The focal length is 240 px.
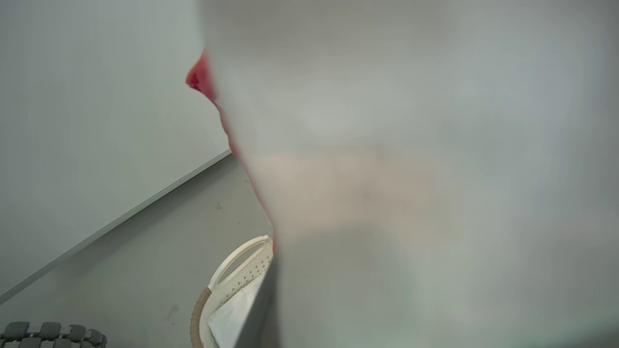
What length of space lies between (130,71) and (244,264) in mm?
394

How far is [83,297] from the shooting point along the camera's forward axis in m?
0.470

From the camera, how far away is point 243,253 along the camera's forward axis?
1.271ft

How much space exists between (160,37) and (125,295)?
20.32 inches

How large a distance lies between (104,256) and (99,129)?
12.45 inches

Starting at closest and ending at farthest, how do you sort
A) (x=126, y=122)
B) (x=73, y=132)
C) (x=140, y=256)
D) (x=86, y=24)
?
(x=86, y=24), (x=73, y=132), (x=126, y=122), (x=140, y=256)

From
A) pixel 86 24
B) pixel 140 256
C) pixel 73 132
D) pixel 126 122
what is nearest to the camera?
pixel 86 24

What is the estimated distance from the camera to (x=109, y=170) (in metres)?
0.456

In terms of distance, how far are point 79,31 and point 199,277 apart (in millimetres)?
483

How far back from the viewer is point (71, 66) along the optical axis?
341 millimetres

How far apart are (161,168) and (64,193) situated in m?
0.174

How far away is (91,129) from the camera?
401mm

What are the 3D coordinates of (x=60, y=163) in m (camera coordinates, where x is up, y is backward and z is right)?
(0.017, -0.386, -0.424)

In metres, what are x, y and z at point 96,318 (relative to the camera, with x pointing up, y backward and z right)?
(-0.286, -0.444, -0.419)

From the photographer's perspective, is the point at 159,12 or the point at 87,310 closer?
the point at 159,12

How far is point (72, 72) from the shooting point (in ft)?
1.136

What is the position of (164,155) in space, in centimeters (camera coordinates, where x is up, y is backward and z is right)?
(4.0, -53.5, -32.9)

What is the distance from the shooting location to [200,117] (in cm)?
56.4

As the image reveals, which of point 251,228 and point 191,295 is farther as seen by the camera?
point 251,228

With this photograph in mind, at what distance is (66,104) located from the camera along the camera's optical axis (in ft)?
1.174

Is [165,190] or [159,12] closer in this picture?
[159,12]

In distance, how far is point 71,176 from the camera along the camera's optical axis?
0.408 m

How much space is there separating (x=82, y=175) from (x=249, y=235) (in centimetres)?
34.7
